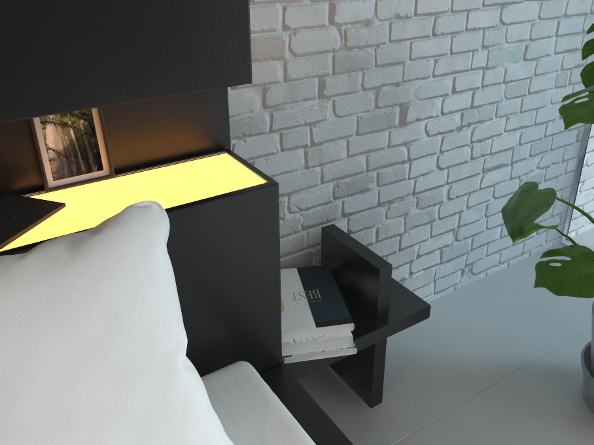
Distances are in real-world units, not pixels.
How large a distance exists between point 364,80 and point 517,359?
98 cm

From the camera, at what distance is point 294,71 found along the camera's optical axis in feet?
4.45

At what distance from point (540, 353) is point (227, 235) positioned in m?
1.21

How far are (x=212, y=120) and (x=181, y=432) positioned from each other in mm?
641

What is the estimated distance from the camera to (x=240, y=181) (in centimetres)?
109

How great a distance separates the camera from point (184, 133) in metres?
1.19

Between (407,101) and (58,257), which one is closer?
(58,257)

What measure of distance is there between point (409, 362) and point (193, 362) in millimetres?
839

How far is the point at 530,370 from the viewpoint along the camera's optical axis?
1.74m

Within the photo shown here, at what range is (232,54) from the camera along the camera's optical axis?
1.05 m

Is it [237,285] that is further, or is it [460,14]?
[460,14]

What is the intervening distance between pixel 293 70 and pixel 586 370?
1.12m

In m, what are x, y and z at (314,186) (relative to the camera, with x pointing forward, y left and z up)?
(1.54, -0.05, 0.10)

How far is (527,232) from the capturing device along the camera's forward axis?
1.57 metres

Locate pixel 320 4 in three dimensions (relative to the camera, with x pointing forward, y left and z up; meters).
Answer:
(1.32, -0.06, 0.51)

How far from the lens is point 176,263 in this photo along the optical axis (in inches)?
40.8

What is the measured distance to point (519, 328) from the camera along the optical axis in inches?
75.4

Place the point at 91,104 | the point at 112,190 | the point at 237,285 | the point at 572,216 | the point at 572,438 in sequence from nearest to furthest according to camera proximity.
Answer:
the point at 91,104 → the point at 112,190 → the point at 237,285 → the point at 572,438 → the point at 572,216

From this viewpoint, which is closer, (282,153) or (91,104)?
(91,104)

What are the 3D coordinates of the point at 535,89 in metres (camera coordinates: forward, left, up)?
(1.89, -0.80, 0.45)

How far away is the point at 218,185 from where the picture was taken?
3.54ft

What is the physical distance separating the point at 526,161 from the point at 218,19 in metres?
1.41

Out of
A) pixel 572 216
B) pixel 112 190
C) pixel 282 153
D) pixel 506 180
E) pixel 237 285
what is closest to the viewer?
pixel 112 190
